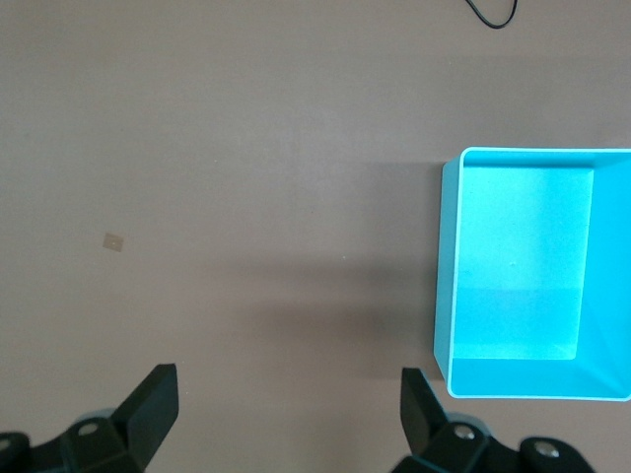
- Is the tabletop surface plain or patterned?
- Plain, with faint shadows
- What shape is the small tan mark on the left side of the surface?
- It is roughly square.
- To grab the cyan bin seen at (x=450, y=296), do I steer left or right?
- Right.
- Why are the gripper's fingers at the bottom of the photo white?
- The gripper's fingers are not white; they are black.
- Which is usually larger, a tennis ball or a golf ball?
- A tennis ball is larger than a golf ball.
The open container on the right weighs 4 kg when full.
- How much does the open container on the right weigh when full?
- It weighs 4 kg when full.
